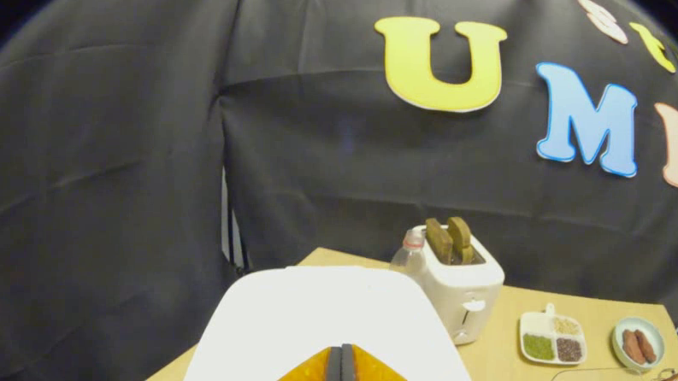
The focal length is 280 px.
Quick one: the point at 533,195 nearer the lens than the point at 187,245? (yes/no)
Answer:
Yes
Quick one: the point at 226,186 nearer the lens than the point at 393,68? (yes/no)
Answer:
No
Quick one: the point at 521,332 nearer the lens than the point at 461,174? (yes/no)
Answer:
Yes
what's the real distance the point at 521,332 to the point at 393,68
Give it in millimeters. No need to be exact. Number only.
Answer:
790
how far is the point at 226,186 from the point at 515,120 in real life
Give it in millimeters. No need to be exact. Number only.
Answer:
931
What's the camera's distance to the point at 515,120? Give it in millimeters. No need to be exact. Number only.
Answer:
588
